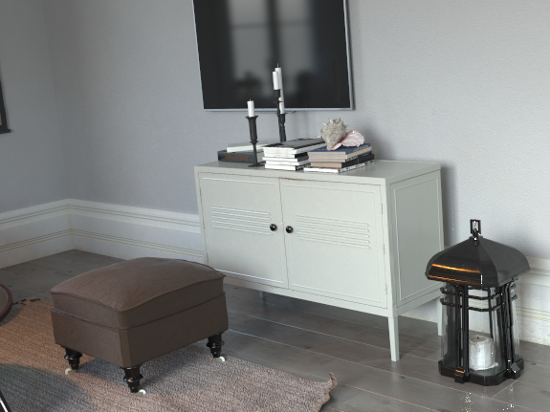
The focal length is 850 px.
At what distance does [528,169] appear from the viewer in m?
3.42

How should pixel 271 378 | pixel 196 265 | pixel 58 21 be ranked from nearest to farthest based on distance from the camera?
pixel 271 378, pixel 196 265, pixel 58 21

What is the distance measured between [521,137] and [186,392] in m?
1.67

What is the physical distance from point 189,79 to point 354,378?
7.11 ft

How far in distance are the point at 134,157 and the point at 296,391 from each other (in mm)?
2525

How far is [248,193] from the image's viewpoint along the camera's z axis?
385 cm

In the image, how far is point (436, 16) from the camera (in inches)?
141

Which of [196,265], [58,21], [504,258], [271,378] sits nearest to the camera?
[504,258]

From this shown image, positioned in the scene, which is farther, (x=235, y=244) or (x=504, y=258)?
(x=235, y=244)

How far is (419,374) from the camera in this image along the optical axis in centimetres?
329

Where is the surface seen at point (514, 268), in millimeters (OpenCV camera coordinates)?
(873, 227, 3105)

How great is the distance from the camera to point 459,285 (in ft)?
10.2

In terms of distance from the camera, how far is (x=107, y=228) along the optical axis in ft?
18.4

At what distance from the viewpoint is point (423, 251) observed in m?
3.51

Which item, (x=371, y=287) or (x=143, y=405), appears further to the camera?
(x=371, y=287)

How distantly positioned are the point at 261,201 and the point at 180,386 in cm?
92

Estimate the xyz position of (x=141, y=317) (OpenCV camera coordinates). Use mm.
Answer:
(-509, 425, 3211)

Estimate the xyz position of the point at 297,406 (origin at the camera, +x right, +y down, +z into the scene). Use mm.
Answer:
(79, 727, 3060)

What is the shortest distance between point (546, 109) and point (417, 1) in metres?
0.74

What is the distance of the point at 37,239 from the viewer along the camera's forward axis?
575cm

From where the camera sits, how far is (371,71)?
3.88m

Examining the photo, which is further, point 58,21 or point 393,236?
point 58,21

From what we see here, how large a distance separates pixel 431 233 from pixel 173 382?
4.02ft
